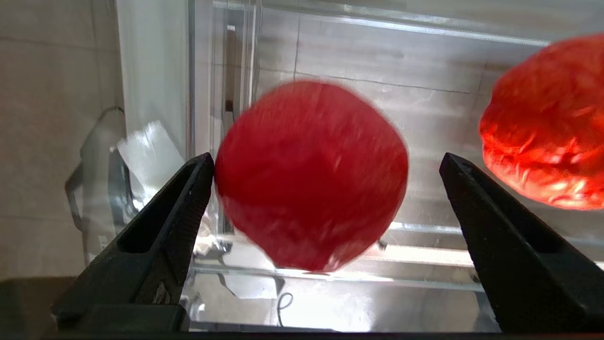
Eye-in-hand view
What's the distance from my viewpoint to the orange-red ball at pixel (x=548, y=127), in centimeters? 11.7 cm
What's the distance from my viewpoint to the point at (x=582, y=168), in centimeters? 11.3 cm
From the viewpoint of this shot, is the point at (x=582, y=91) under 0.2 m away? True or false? true
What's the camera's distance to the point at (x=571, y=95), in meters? 0.110 m
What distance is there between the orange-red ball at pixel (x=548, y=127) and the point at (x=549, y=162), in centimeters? 1.4 cm
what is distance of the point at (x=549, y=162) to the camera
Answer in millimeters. 120 mm
